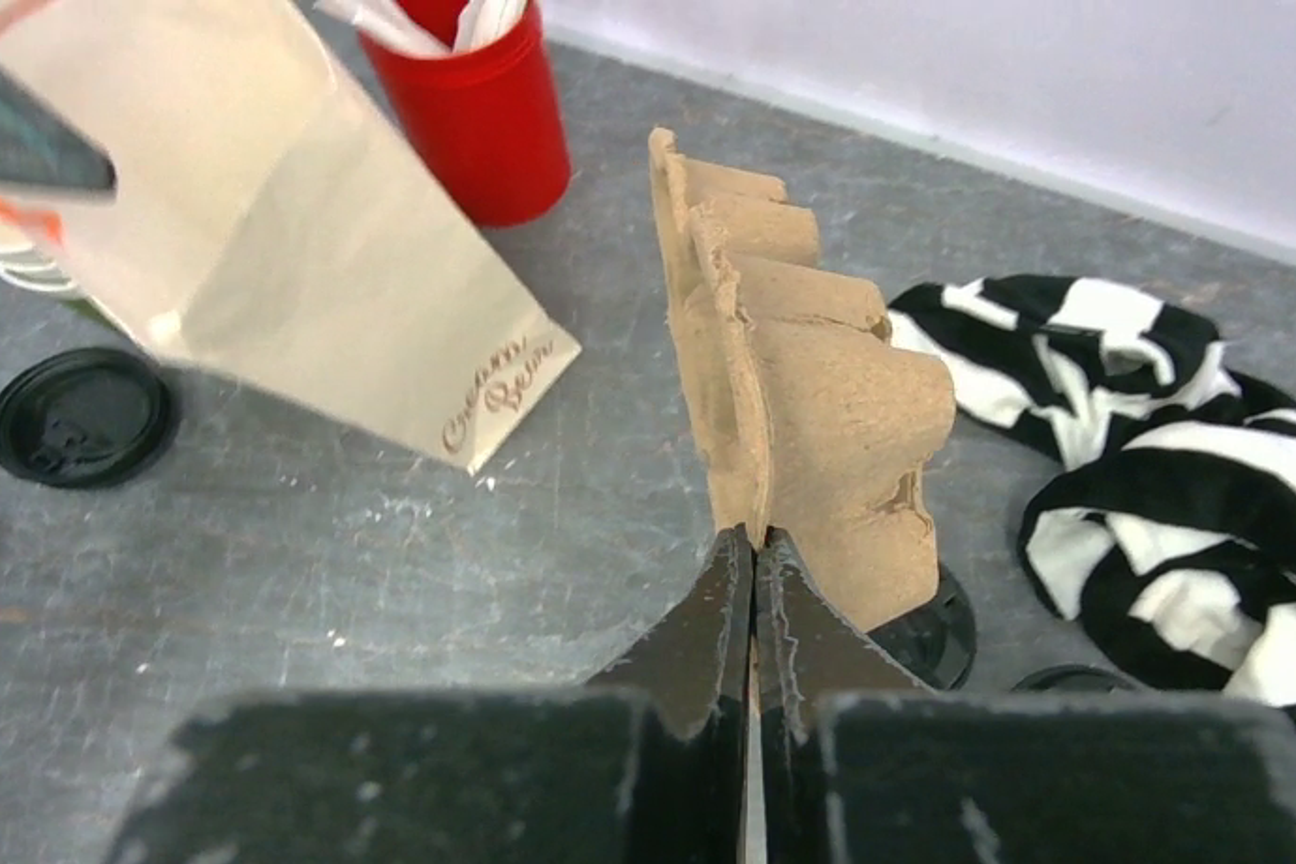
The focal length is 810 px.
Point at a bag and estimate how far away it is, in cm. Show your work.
Pixel: (284, 262)
Opposite edges: (128, 333), (365, 92)
Span in the image = √((365 - 128)² + (333 - 92)²) = 338 px
Physical span ≈ 11.9 cm
Distance = focal length × physical span / span in the image = 810 × 11.9 / 338 = 28.5 cm
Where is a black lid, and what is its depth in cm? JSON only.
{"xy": [85, 412], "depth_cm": 50.7}
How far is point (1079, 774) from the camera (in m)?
0.03
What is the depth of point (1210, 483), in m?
0.46
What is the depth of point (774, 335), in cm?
15.0
